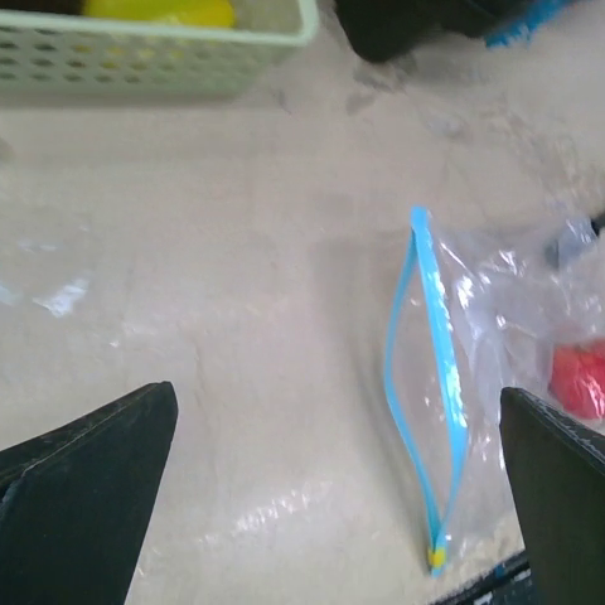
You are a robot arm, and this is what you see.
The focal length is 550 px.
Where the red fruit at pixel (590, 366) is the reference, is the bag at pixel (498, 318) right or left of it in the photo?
left
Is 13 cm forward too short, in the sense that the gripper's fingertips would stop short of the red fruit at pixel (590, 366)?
Yes.
